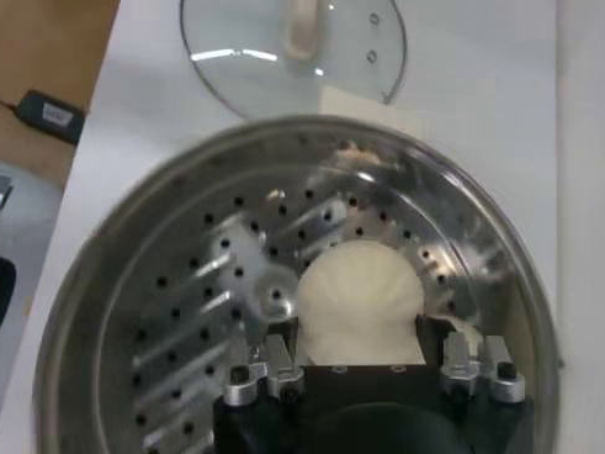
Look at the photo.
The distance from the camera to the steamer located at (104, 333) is 27.1 centimeters.
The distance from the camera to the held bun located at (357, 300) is 23.2 centimeters.
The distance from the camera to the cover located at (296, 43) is 48.9 centimeters.
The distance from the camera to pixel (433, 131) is 52.0 centimeters.
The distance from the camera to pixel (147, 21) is 49.5 centimeters.
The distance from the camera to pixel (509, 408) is 13.3 centimeters.
